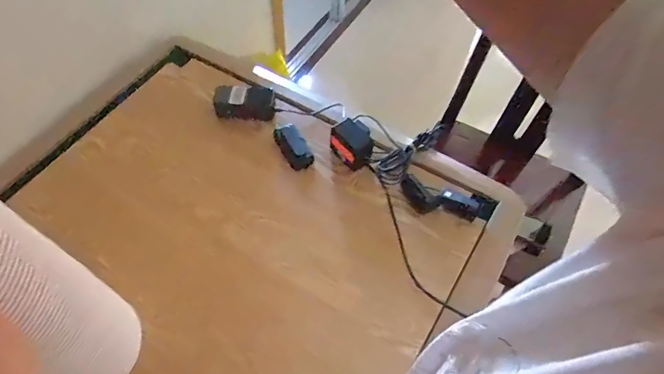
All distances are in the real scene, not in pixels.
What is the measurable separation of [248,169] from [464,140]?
812 mm

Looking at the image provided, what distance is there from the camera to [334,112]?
35.55 inches

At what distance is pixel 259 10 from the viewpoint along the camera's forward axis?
1570mm

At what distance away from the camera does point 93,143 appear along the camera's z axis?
832 mm

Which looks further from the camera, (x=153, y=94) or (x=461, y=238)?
(x=153, y=94)

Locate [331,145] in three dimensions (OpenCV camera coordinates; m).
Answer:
(-0.003, -0.084, 0.836)

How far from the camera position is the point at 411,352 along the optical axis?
2.213 feet

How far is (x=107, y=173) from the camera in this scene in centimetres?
82.3

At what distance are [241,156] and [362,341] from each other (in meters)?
0.432

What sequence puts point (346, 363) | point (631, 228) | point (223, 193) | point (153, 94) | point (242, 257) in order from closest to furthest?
point (631, 228) < point (346, 363) < point (242, 257) < point (223, 193) < point (153, 94)

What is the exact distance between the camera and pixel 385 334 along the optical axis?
687 mm

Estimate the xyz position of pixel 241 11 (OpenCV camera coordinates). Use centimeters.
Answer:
(-35.7, -69.2, 160.1)

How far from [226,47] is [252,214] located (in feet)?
3.809

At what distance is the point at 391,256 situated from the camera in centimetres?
75.9

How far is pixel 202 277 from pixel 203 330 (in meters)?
0.100

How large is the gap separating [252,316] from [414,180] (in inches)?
15.22

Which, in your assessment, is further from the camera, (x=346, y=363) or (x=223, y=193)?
(x=223, y=193)

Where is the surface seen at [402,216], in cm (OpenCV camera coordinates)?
(12.6, 5.3, 79.3)

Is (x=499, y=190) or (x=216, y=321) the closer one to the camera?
(x=216, y=321)

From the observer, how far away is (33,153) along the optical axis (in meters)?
0.894

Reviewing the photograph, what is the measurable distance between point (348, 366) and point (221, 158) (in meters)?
0.474

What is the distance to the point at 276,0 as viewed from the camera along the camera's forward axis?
62.24 inches

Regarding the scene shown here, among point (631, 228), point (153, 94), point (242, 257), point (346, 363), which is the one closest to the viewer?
point (631, 228)
